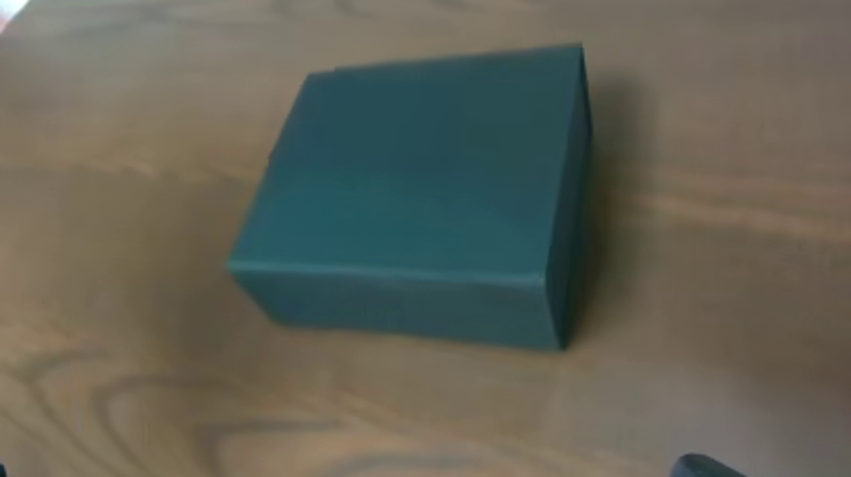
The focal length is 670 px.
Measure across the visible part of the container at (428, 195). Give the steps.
Real span ~ 18.7 cm
Edge pixels: (399, 331), (426, 60)
Span in pixels = sqrt((426 - 399)**2 + (331 - 60)**2) = 272 px
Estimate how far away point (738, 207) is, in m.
0.410
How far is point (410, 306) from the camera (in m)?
0.403
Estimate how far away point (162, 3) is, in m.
0.859
